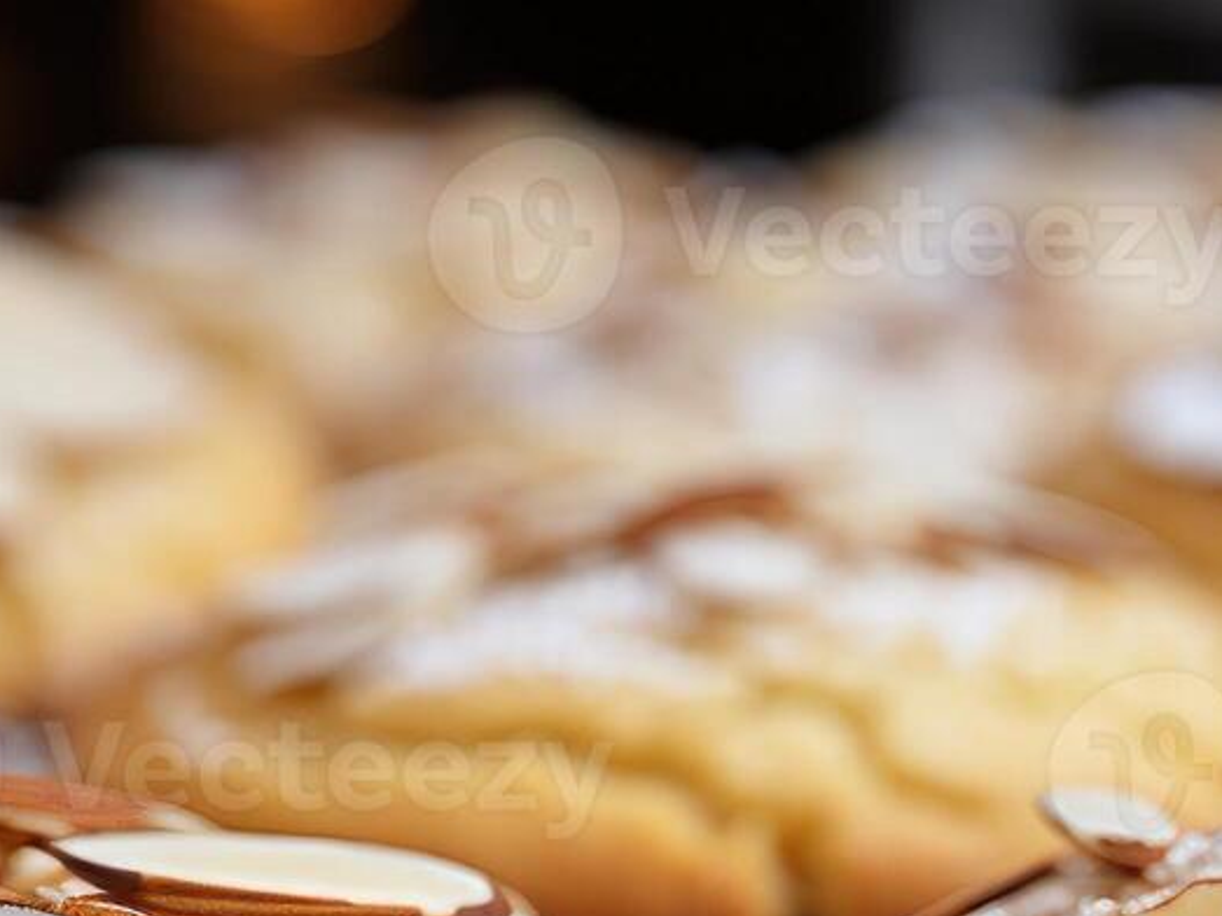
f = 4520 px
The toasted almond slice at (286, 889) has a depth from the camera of 20.4cm.
